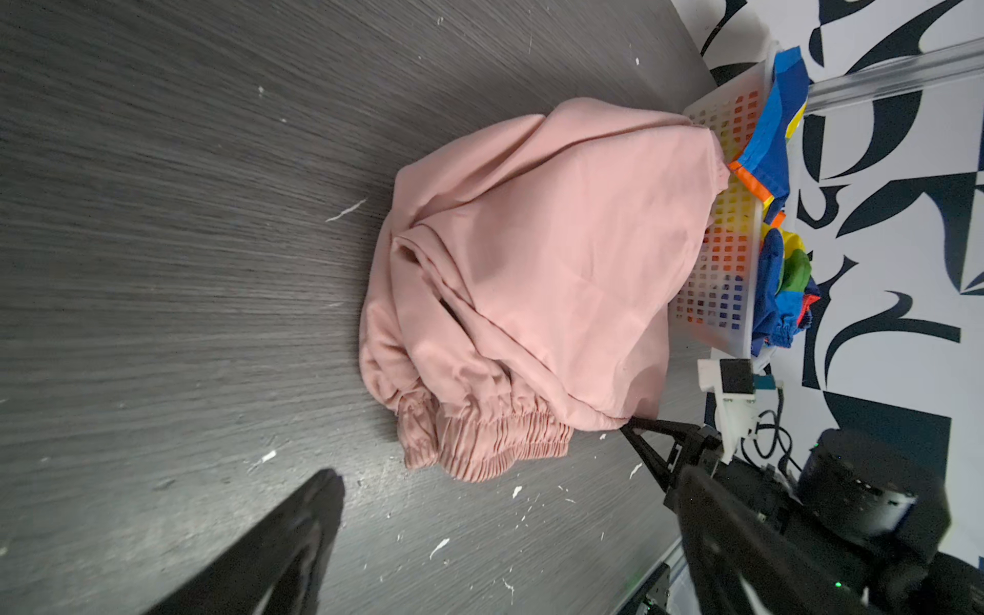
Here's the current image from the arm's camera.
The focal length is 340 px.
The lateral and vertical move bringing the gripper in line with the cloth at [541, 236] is 1.0 inches to the right and 1.1 inches up.
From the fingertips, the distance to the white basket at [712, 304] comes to 16.4 inches.
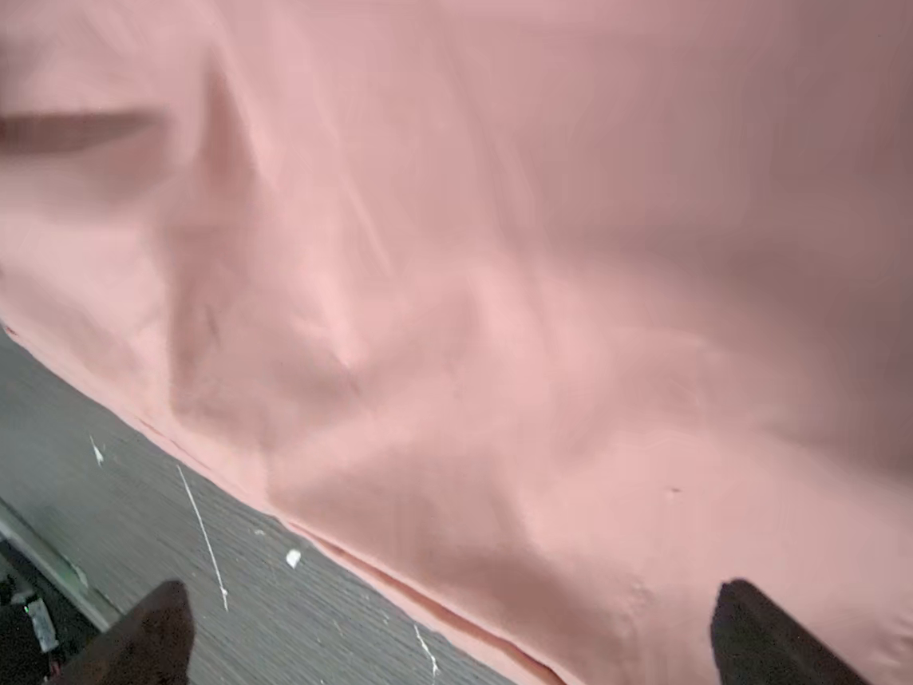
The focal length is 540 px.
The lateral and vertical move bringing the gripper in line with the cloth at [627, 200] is 1.8 inches to the right and 1.6 inches up.
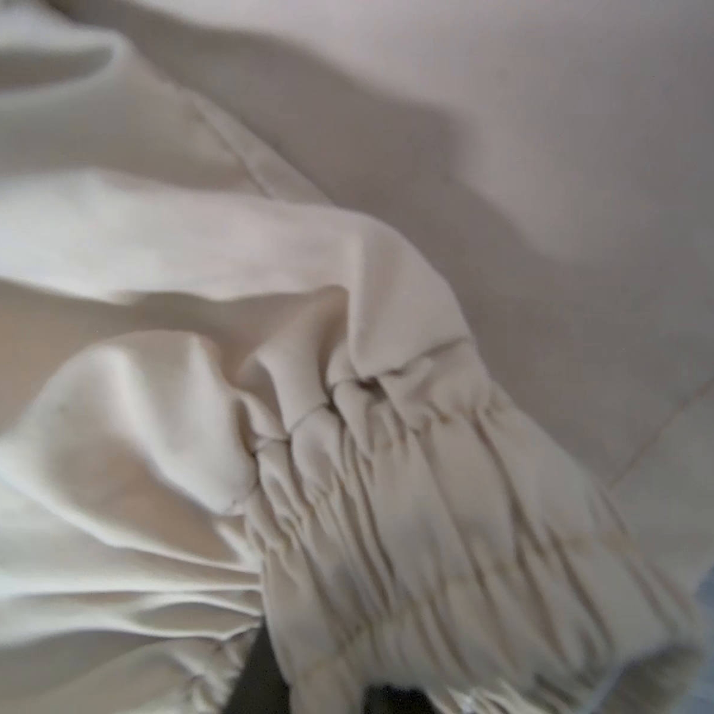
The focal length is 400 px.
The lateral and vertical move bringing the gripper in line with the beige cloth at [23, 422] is 2.4 inches to the left and 1.6 inches up.
